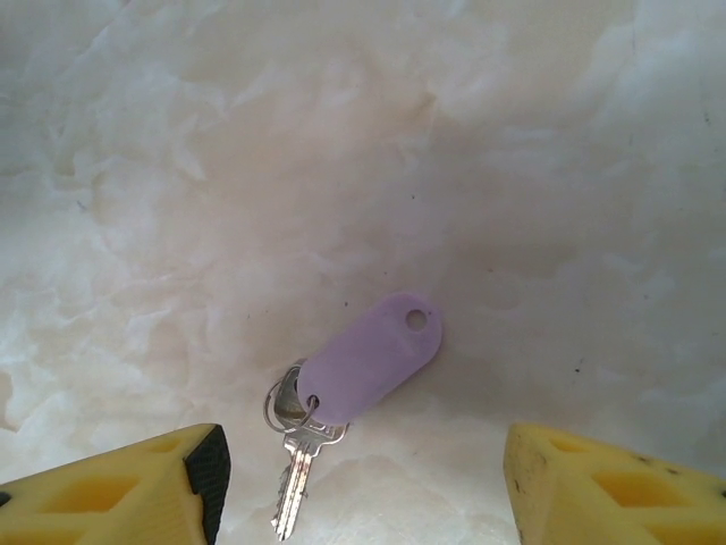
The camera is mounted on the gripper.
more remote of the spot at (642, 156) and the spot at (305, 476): The spot at (305, 476).
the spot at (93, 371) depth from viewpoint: 17 cm.
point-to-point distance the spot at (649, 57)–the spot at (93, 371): 21 cm.
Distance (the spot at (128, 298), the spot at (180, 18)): 11 cm.
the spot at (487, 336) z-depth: 12 cm.
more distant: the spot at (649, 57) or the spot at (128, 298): The spot at (128, 298).
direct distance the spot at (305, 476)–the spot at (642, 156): 13 cm.
